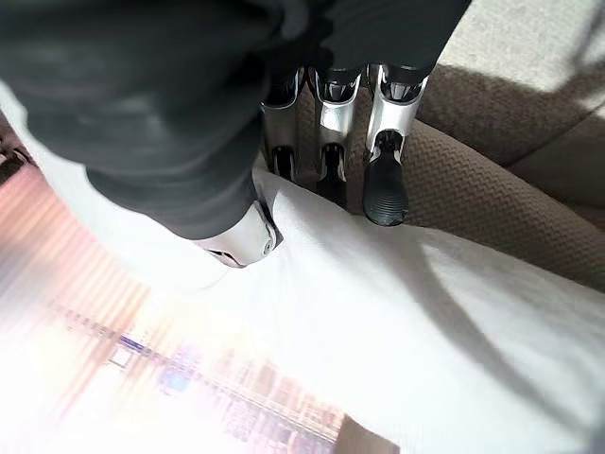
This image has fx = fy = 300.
[request] distance from camera to the spot at pixel (231, 263)?
A. 6.7 in
B. 1.8 in
C. 12.8 in
D. 3.5 in
[reply] D
[request] If I'm looking through this camera, how far away is the spot at pixel (133, 194)?
A. 1.6 in
B. 3.9 in
C. 2.5 in
D. 1.0 in
[reply] C
[request] Distance of the spot at pixel (133, 194) relative to the spot at pixel (231, 263)?
A. 1.3 in
B. 0.5 in
C. 0.3 in
D. 0.8 in
[reply] A
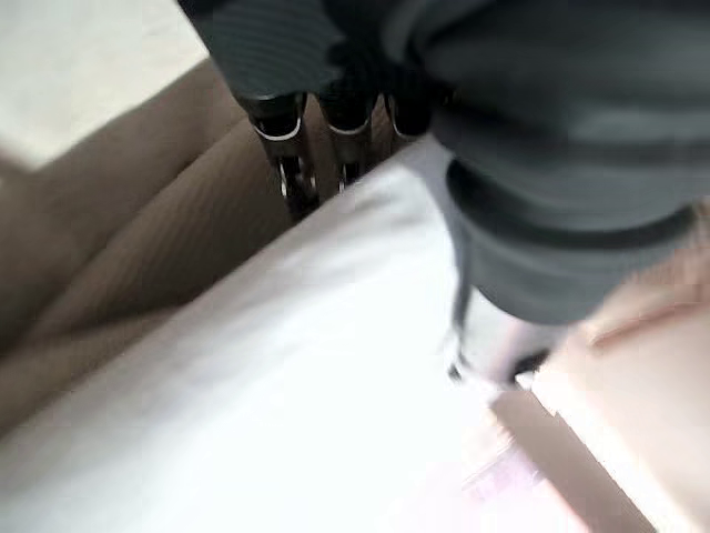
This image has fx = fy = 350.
[request] distance from camera to the spot at pixel (624, 230)?
A. 2.6 in
B. 22.1 in
C. 10.8 in
D. 5.3 in
[reply] A
[request] If I'm looking through this camera, how far away is the spot at pixel (523, 261)?
A. 4.2 in
B. 2.1 in
C. 2.9 in
[reply] C
[request] Distance of the spot at pixel (446, 138) relative to the spot at pixel (270, 347)?
A. 0.7 in
B. 5.1 in
C. 1.3 in
D. 2.6 in
[reply] D
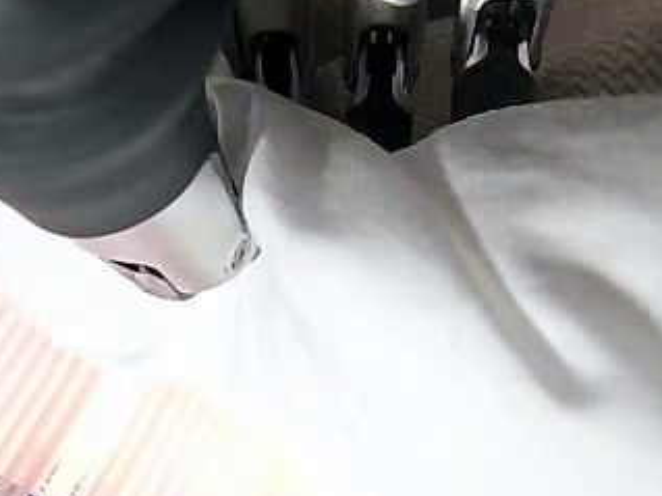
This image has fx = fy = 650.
[request] distance from camera to the spot at pixel (131, 119)?
A. 2.6 in
B. 1.3 in
[reply] A
[request] If I'm looking through this camera, how far away is the spot at pixel (46, 314)?
A. 5.2 in
B. 19.8 in
C. 8.1 in
D. 12.7 in
[reply] A
[request] Distance of the spot at pixel (405, 3) relative to the spot at pixel (158, 79)?
A. 1.4 in
B. 4.6 in
C. 2.5 in
[reply] C
